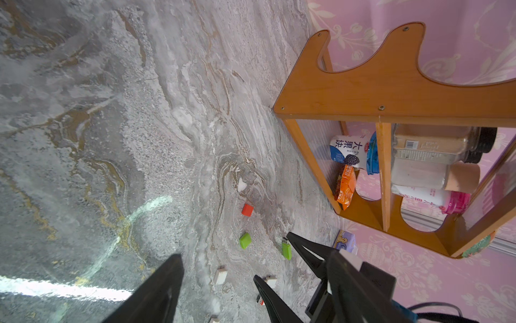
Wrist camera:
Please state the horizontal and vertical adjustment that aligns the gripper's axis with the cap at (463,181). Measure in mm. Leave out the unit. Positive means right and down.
(342, 77)
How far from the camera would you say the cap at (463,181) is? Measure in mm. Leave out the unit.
297
